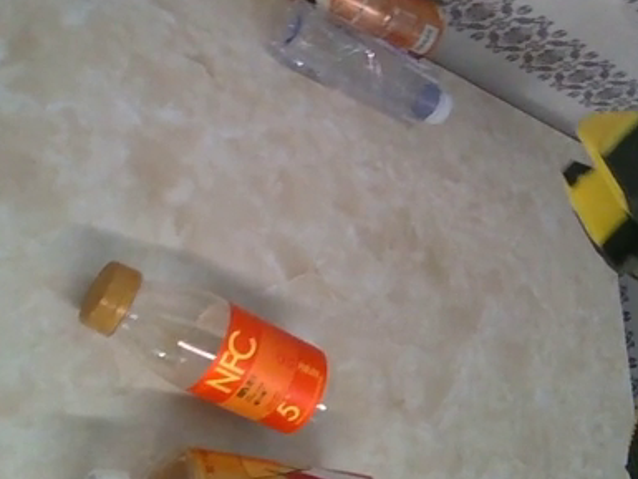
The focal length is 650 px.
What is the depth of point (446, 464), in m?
0.535
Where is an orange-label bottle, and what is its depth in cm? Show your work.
Pixel: (267, 377)
Opposite edges: (243, 416), (286, 334)
Span in the image = √((286 - 243)² + (416 - 334)²) = 93 px
Physical span ≈ 5.5 cm
Depth = focal length × physical span / span in the image = 650 × 5.5 / 93 = 38.4 cm
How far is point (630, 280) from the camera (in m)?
0.840
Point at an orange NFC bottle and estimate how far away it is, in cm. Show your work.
Pixel: (201, 342)
Opposite edges: (88, 290), (321, 399)
Span in the image = √((321 - 88)² + (399 - 290)²) = 257 px
Physical span ≈ 15.3 cm
Depth = focal length × physical span / span in the image = 650 × 15.3 / 257 = 38.7 cm
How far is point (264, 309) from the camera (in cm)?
46.7
